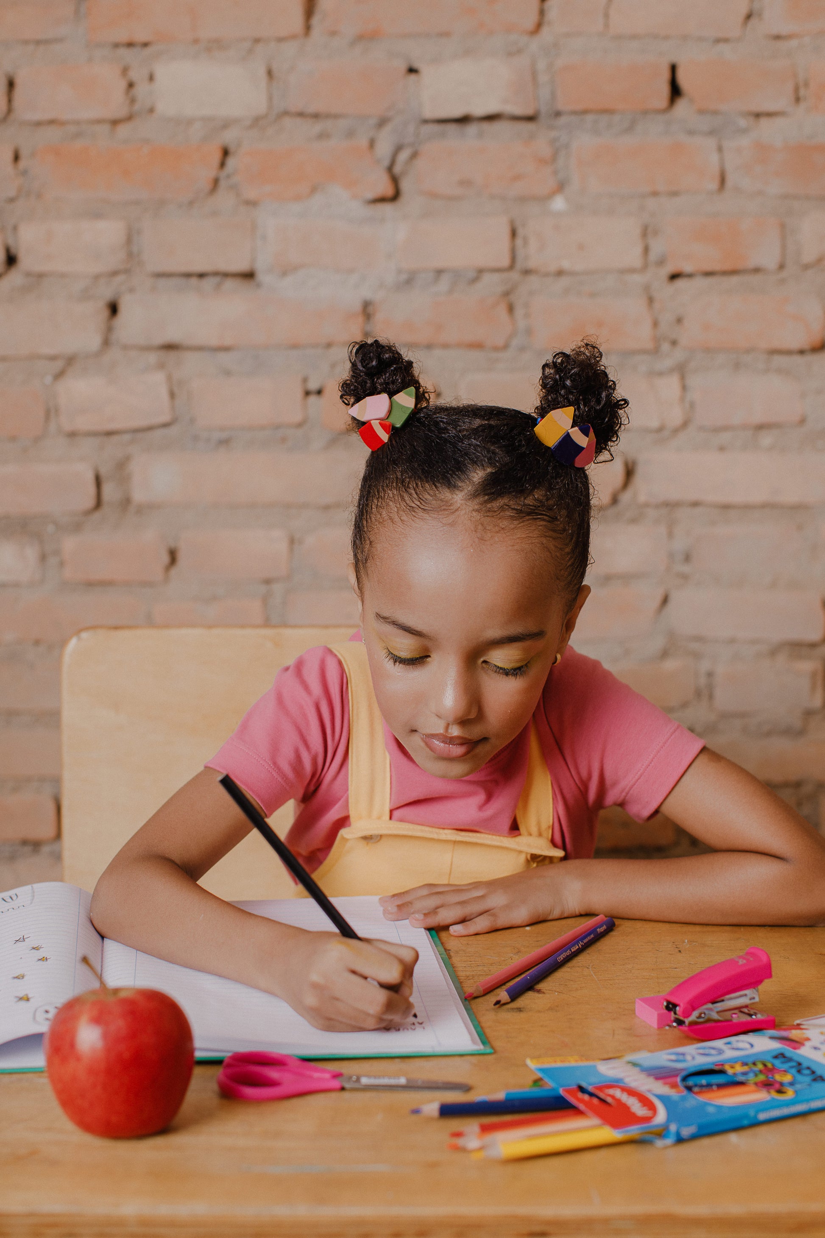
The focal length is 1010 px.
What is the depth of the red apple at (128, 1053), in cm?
51.2
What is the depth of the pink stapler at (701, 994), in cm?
66.8
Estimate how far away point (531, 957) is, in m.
0.757
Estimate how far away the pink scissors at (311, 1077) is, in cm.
56.5
